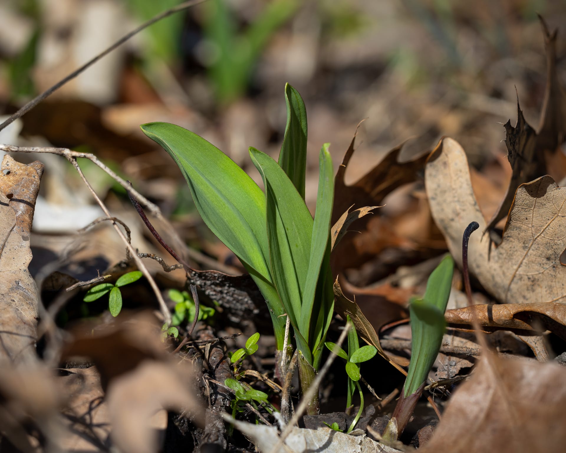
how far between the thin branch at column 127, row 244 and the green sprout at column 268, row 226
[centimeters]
approx 5.6 centimeters
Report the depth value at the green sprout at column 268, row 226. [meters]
It's 0.195 meters away.
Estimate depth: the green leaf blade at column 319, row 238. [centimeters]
About 19.4 centimeters.
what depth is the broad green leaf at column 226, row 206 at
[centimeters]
Close to 21.1 centimeters.
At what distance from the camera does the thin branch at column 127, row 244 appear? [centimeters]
I'd say 20.9 centimeters.
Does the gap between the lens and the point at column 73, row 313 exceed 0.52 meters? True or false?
false
